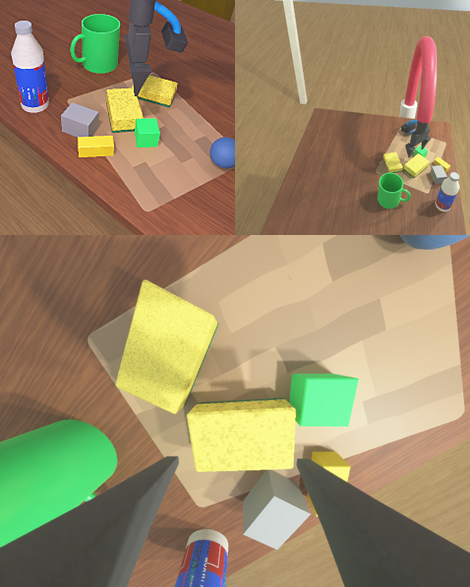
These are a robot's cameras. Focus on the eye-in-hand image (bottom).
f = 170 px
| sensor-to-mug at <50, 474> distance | 0.143 m. |
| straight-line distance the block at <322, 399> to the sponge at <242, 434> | 0.073 m. |
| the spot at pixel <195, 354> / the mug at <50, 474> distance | 0.158 m. |
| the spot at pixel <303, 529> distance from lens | 0.238 m. |
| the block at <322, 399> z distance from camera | 0.139 m. |
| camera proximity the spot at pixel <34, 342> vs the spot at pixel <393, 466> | The spot at pixel <34, 342>. |
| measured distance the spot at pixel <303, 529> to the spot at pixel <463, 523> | 2.072 m. |
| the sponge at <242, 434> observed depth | 0.154 m. |
